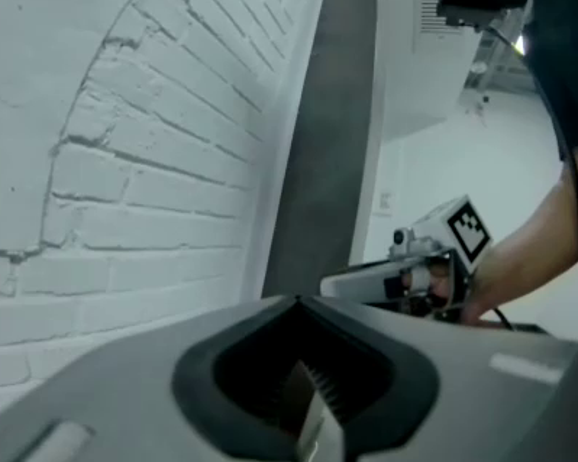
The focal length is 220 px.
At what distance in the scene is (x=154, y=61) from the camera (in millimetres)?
210

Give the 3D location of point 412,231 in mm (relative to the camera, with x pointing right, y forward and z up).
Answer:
(145, 242, -4)

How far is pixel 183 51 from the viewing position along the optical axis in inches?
9.43

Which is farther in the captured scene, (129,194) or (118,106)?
(129,194)

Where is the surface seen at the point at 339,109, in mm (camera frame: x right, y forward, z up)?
(134, 498, 310)

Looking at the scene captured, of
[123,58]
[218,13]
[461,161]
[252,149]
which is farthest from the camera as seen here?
[461,161]

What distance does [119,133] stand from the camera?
0.21 metres

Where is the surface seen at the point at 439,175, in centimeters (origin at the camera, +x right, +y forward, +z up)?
(248.9, 311.9, 82.0)

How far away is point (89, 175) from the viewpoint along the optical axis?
7.64 inches

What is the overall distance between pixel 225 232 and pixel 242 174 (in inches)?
5.04

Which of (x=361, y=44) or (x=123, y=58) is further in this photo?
(x=361, y=44)

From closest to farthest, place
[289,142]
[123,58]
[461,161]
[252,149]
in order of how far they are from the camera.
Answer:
[123,58]
[252,149]
[289,142]
[461,161]

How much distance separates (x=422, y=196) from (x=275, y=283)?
3.52 meters

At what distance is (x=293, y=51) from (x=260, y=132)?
0.30 meters

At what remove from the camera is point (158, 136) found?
0.854 feet

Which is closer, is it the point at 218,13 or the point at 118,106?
the point at 118,106

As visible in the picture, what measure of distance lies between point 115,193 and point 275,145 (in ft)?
1.29

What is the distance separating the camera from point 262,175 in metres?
0.51

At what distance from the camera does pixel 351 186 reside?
0.49m

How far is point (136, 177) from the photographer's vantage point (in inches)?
9.89

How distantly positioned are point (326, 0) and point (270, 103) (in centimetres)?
53.5

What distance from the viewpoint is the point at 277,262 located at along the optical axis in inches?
21.60

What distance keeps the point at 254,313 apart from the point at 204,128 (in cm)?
33.7
